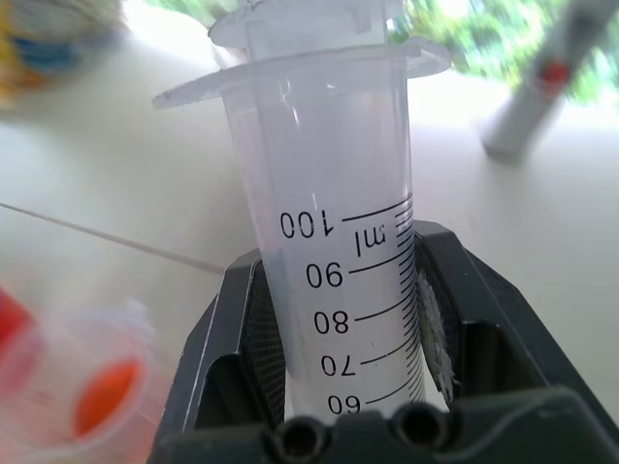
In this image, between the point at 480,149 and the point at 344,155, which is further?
the point at 480,149

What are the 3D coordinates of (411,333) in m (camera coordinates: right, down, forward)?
(0.021, 0.021, 0.081)

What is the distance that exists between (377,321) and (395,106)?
4.1cm

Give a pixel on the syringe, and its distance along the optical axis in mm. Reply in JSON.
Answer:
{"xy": [339, 242], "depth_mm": 69}

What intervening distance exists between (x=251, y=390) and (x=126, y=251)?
27.9 centimetres

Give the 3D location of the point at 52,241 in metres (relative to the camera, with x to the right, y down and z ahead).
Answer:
(-0.205, 0.007, 0.302)

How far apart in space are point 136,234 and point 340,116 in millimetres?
294

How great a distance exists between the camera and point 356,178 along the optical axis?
0.07m

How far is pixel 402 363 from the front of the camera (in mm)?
81

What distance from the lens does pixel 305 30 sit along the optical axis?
0.217ft

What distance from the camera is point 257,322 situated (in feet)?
0.23

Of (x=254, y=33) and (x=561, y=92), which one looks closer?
(x=254, y=33)

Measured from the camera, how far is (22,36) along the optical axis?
0.41m

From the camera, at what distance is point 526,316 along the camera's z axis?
61 millimetres

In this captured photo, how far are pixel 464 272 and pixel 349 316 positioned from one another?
23 mm

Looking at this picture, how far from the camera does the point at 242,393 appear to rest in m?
0.06

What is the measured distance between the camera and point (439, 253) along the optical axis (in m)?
0.07

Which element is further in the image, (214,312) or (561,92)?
(561,92)
